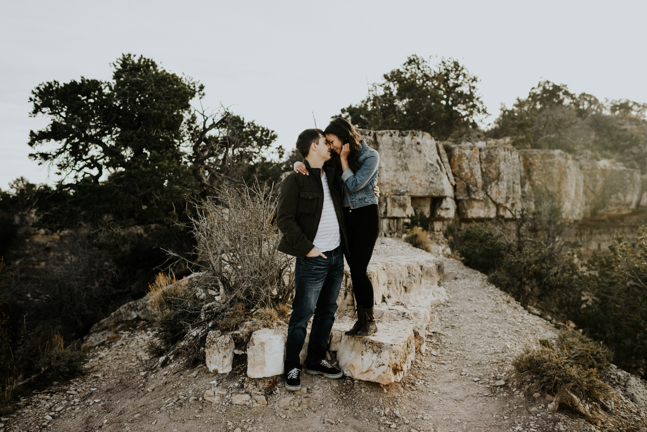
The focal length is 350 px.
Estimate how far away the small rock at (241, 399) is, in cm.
300.0
